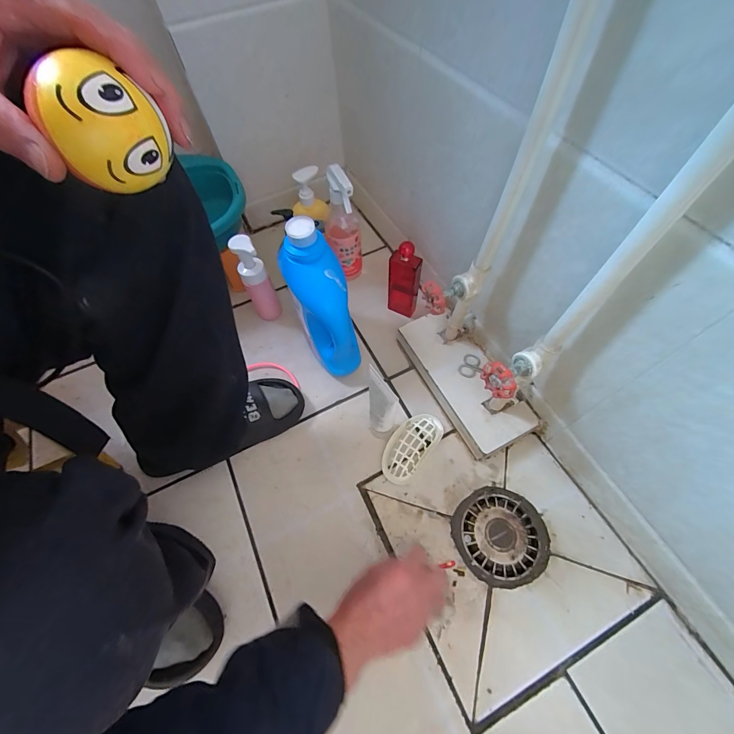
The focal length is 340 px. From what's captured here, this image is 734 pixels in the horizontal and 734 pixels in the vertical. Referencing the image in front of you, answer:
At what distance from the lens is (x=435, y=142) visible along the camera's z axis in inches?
18.74

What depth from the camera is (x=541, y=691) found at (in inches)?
16.00

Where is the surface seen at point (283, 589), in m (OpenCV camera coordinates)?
(-0.116, 0.308, 0.468)

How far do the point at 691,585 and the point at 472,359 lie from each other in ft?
1.267

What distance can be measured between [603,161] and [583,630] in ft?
1.756

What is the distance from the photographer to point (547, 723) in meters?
0.392

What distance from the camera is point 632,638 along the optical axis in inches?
16.63

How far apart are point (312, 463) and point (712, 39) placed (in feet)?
1.919

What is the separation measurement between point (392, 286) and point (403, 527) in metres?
0.413

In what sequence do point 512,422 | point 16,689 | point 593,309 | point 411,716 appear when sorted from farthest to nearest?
point 512,422, point 411,716, point 593,309, point 16,689

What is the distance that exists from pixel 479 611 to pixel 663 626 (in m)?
0.226

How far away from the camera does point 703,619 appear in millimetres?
406

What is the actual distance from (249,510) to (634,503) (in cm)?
53.3

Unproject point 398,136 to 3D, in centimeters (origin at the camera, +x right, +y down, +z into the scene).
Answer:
(5.5, -40.0, 58.6)

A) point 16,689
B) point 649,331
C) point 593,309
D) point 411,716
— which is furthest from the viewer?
point 411,716

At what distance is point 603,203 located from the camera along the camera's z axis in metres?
0.306

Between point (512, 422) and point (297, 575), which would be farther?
point (512, 422)

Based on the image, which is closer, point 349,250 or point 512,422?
point 512,422

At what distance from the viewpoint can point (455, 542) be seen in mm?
492

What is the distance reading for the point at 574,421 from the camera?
1.535 feet

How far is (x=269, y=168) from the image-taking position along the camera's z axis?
73.5 cm

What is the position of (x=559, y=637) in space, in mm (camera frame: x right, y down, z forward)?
(244, 343, 428)

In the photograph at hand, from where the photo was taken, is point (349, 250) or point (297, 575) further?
point (349, 250)
